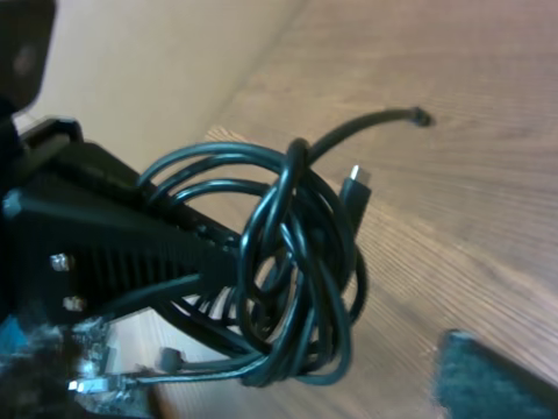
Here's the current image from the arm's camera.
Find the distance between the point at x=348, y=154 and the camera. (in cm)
about 49.6 cm

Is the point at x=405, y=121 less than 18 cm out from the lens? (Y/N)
N

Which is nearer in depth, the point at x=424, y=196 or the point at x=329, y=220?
the point at x=329, y=220

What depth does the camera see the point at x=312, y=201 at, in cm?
about 13.4 cm

